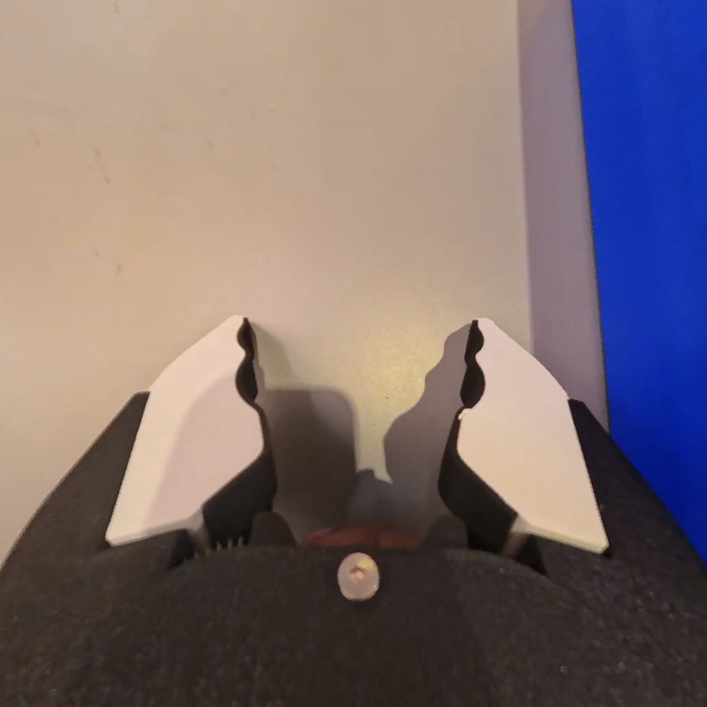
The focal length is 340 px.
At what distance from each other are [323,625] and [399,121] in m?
0.182

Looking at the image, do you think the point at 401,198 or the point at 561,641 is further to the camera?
the point at 401,198

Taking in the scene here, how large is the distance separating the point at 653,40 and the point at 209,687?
192 mm

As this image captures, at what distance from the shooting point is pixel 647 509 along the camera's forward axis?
0.062 metres

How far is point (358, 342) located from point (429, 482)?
0.202ft

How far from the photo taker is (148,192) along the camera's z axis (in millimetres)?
152

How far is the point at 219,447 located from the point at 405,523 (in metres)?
0.088

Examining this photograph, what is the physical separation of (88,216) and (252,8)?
0.130m

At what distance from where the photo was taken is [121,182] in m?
0.153

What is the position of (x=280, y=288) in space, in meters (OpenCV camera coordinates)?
(-0.031, -0.028, 0.146)

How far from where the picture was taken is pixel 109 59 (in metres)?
0.161

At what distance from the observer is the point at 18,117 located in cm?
15.8

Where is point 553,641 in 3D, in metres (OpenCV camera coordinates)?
(0.026, 0.037, 0.044)

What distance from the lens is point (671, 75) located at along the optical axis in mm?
97

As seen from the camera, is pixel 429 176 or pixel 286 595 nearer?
pixel 286 595

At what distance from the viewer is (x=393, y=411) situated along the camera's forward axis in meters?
0.138

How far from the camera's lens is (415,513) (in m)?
0.133

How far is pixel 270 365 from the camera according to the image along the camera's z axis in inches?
5.57

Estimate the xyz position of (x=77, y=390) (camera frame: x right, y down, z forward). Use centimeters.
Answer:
(-11.1, 1.4, 14.1)

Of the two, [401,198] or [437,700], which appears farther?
[401,198]

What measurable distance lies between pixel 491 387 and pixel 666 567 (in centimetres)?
4.6
